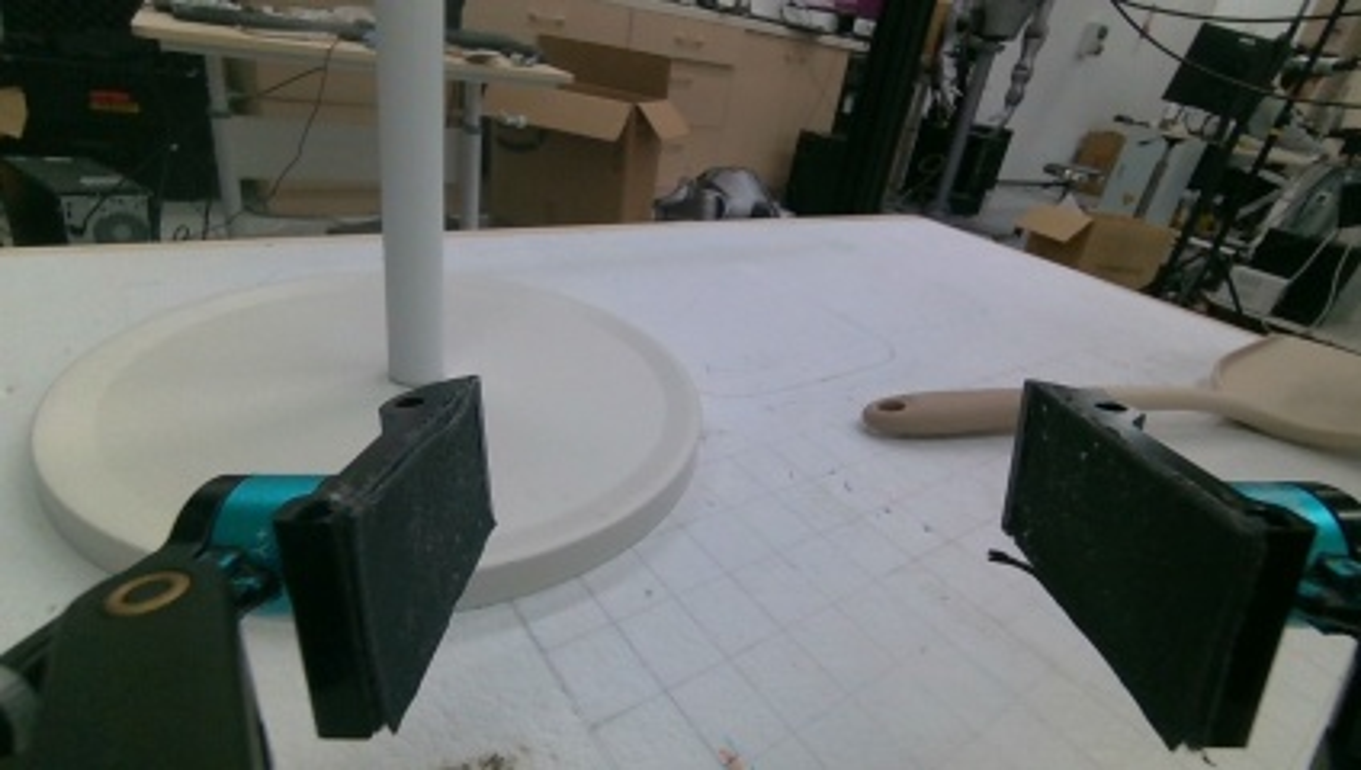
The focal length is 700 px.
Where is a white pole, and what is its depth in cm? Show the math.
Position in the image: (422, 155)
Endpoints: (382, 192), (439, 192)
Span in pixels = 439 - 382 = 57 px
Physical span ≈ 1.7 cm
Depth = focal length * physical span / span in pixels = 700 * 1.7 / 57 = 20.9 cm
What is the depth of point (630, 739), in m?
0.15
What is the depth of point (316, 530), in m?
0.06
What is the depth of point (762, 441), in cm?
27.4
